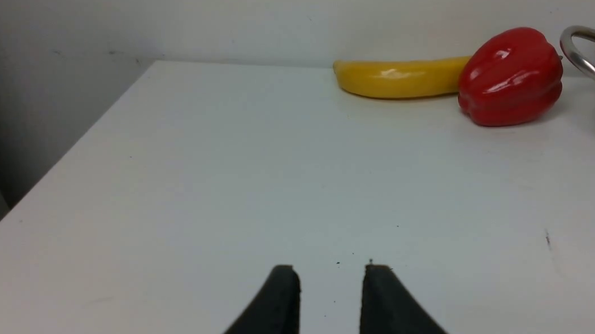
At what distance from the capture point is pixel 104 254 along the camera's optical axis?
0.328 meters

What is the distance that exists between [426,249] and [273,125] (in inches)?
7.15

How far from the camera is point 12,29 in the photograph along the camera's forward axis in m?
0.547

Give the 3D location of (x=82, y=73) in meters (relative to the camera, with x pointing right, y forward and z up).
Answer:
(-0.234, 0.572, 0.102)

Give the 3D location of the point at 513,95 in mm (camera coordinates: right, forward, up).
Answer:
(173, 402, 57)

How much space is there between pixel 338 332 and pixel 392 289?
0.187 metres

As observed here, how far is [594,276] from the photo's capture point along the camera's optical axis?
0.980 ft

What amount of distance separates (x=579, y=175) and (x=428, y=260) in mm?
153

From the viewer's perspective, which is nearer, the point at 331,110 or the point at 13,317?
the point at 13,317

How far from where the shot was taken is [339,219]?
0.346 meters

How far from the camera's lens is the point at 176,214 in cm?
35.6

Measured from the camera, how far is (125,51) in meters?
0.548

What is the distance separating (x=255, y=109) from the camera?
1.526 ft

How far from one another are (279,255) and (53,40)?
0.382 meters

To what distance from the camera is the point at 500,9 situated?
0.474 m

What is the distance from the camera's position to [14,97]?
603mm

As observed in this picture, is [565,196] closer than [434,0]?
Yes

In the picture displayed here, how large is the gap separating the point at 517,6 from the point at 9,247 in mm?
457

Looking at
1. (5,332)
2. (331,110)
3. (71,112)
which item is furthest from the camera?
(71,112)

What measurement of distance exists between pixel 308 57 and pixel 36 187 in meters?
0.279

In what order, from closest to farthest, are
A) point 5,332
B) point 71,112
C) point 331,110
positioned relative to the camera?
1. point 5,332
2. point 331,110
3. point 71,112

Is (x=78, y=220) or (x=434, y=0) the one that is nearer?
(x=78, y=220)

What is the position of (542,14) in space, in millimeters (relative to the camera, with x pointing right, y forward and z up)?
(229, 472, 143)
